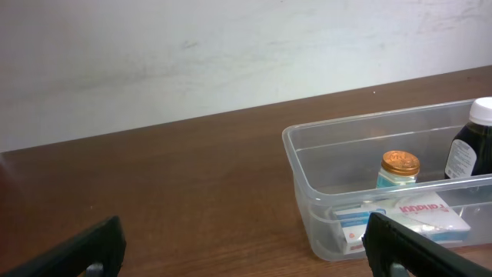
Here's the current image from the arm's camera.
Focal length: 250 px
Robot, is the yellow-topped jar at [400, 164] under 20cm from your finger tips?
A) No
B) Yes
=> A
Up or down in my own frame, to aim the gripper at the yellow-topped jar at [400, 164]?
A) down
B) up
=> A
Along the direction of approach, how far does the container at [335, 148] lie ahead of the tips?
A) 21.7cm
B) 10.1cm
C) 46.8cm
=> A
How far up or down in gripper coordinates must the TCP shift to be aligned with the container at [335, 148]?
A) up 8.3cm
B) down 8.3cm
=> B
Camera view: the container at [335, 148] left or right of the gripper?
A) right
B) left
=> A
